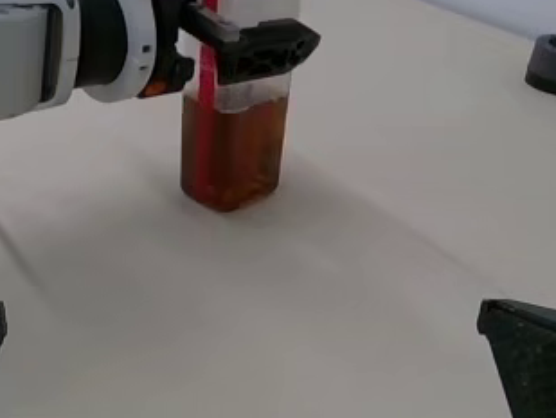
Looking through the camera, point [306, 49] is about 37.9cm away.
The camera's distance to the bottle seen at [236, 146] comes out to 38.5cm.
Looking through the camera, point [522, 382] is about 9.6cm away.
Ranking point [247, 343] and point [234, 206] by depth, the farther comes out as point [234, 206].
